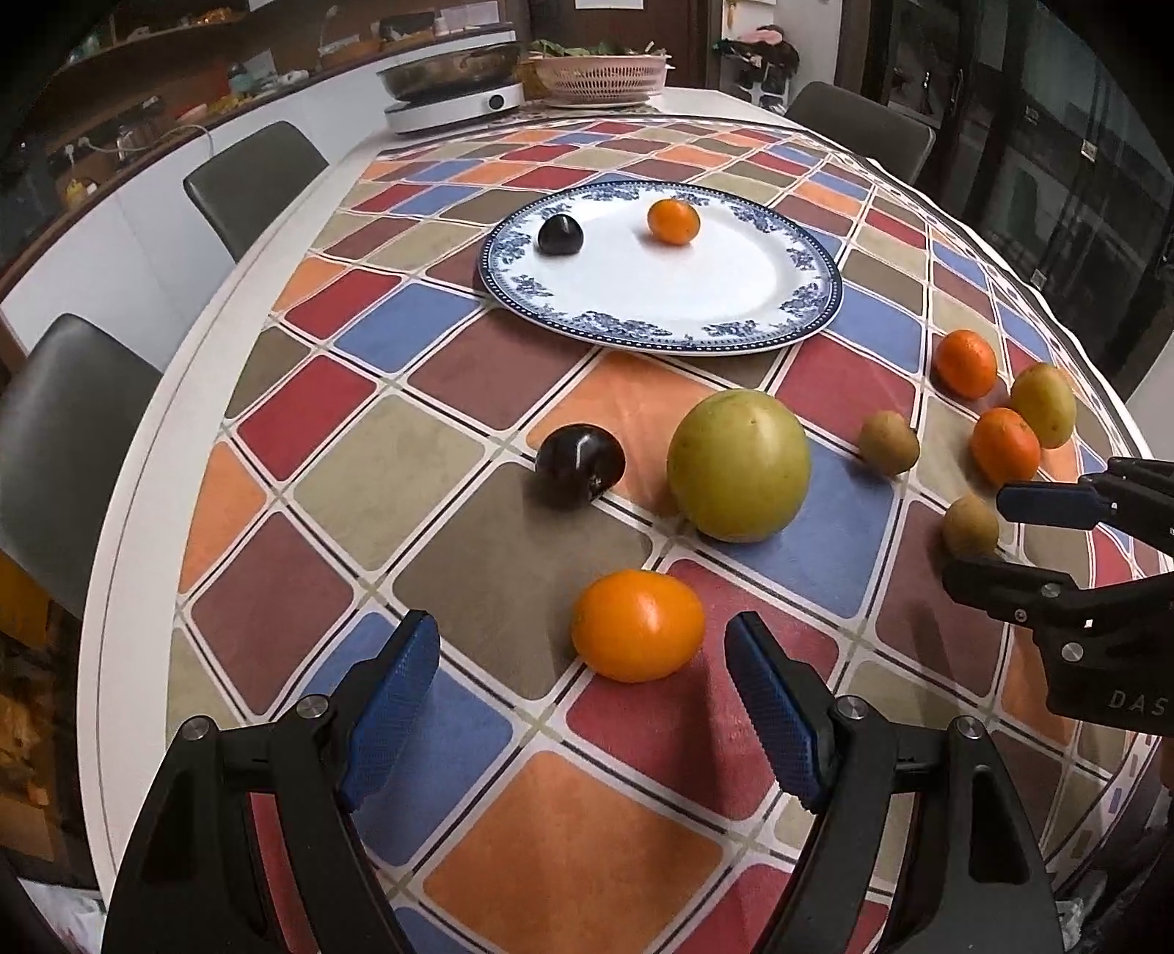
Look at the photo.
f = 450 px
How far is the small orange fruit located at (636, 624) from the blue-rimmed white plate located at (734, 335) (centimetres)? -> 14.5 centimetres
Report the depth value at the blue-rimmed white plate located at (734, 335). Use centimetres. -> 19.1 centimetres
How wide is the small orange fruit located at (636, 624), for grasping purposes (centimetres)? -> 3.8 centimetres
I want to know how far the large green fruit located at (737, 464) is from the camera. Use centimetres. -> 12.4 centimetres
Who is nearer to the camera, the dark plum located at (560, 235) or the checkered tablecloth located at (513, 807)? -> The checkered tablecloth
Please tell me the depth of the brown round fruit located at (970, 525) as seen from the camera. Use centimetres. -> 12.4 centimetres
